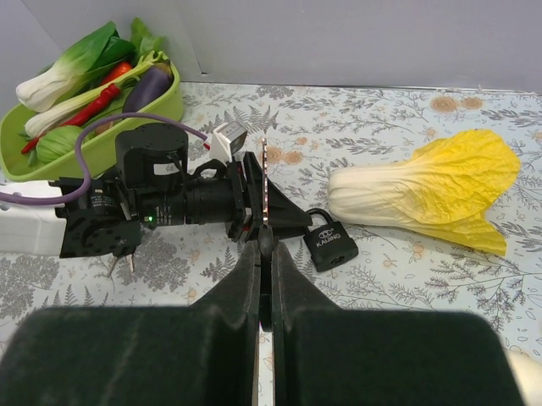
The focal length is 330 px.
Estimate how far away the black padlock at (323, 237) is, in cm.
41.2
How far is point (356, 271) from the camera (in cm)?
41.0
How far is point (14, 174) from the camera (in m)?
0.578
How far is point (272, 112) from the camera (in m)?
0.618
